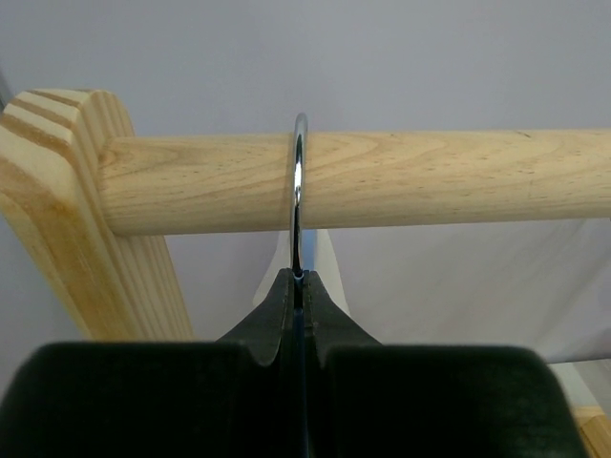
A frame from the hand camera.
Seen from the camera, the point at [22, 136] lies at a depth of 8.2 cm.
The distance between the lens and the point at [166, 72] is 29.5 cm.
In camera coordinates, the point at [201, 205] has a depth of 9.7 cm.
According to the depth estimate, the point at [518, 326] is 59.2 cm from the camera.
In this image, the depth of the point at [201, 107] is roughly 31.6 cm.
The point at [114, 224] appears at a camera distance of 9.8 cm.
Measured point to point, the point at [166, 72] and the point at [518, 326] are 60.9 cm apart.
